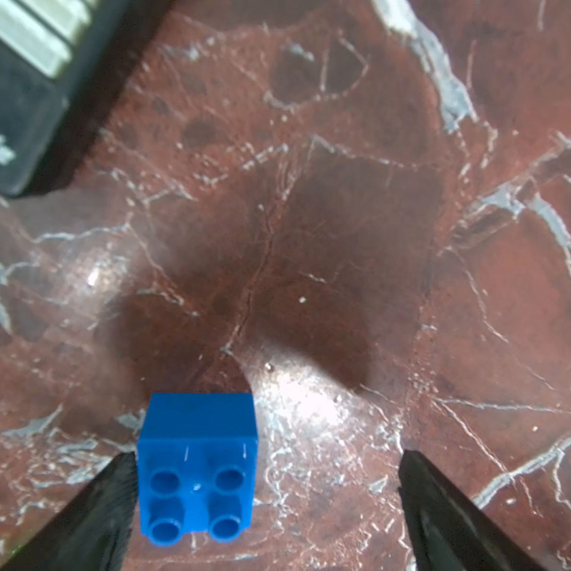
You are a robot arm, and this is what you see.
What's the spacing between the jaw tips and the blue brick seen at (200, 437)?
2.5 centimetres in a straight line.

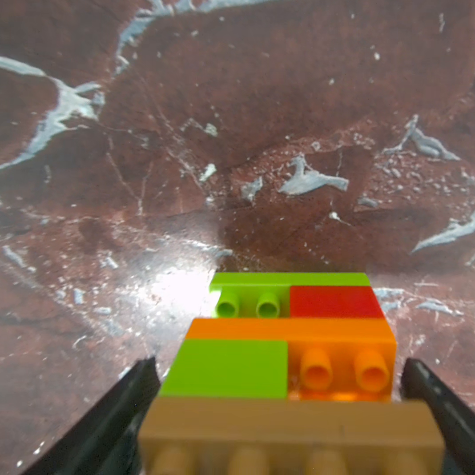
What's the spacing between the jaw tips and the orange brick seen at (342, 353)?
2.1 centimetres in a straight line.

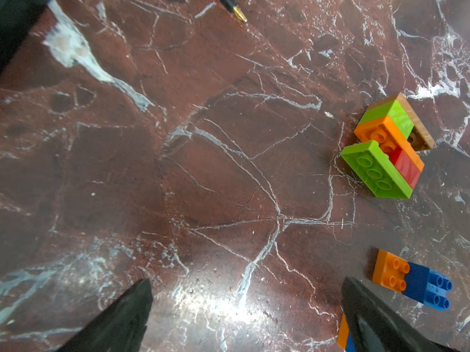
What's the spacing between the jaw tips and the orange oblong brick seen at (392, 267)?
17.8 centimetres in a straight line.

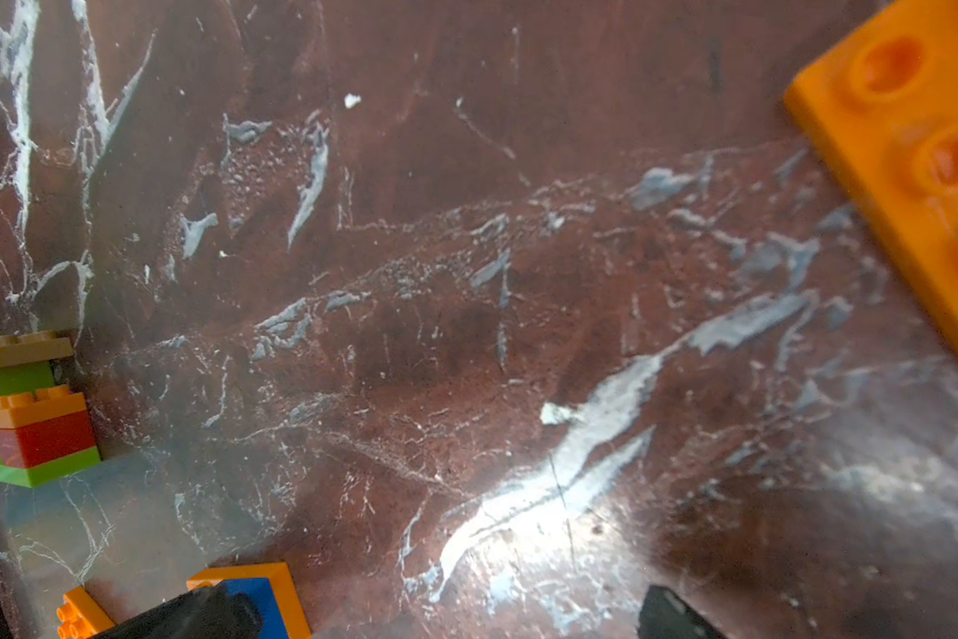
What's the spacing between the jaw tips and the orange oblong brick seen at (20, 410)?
23.8 centimetres in a straight line.

